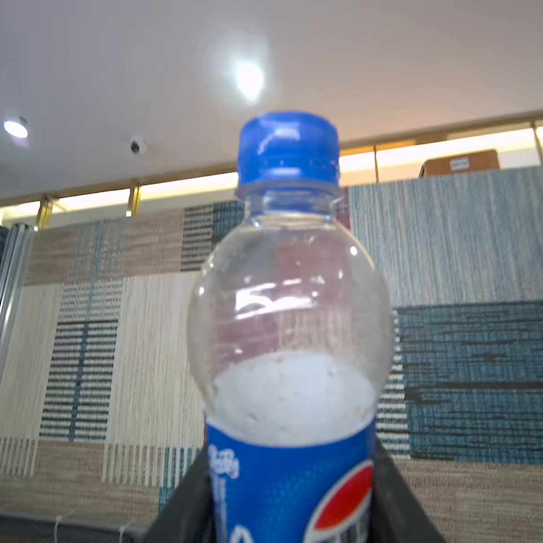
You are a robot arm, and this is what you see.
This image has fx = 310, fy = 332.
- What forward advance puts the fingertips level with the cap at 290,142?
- 0.7 in.
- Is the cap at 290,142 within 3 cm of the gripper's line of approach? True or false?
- False.
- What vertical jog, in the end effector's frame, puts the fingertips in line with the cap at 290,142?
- 3.1 in up.
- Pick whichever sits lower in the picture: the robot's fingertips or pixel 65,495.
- Pixel 65,495.
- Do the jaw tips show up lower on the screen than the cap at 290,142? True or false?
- True.
